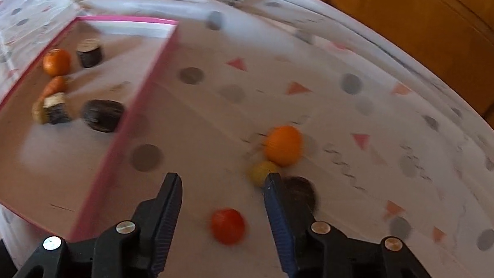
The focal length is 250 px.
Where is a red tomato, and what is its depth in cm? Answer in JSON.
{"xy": [227, 226], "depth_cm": 19.0}
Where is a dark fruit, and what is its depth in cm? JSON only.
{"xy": [304, 191], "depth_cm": 20.9}
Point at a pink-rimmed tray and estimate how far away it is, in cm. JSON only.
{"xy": [150, 79], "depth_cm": 27.7}
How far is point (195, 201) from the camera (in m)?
0.219
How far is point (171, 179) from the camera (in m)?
0.108
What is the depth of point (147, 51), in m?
0.335
